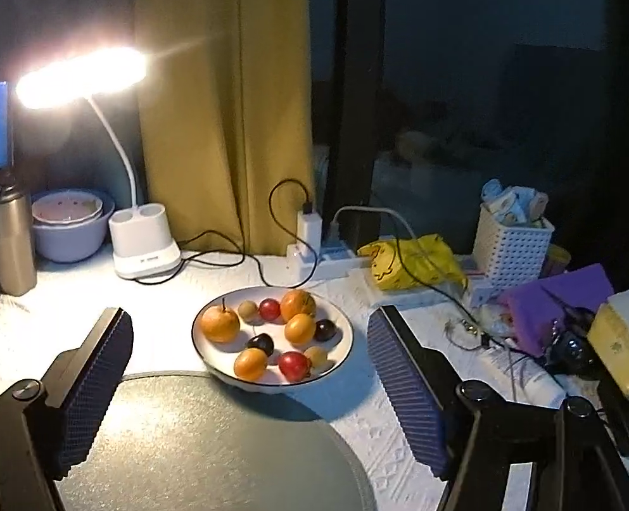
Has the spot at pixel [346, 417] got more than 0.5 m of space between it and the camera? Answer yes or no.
No
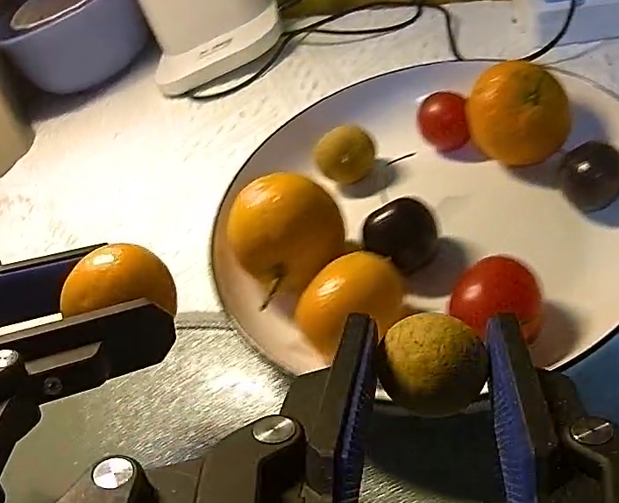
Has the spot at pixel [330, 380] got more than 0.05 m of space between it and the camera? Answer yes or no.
Yes
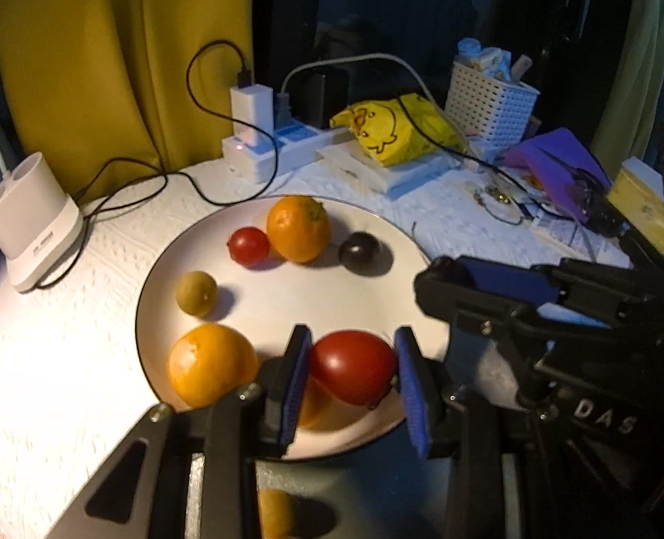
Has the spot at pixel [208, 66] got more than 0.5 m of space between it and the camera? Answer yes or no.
No
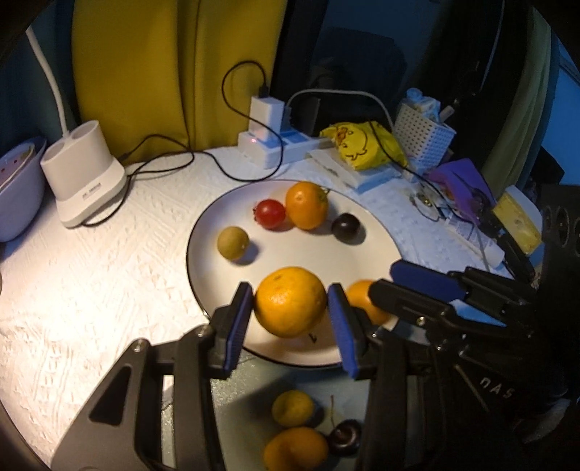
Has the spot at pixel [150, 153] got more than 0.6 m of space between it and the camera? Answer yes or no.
No
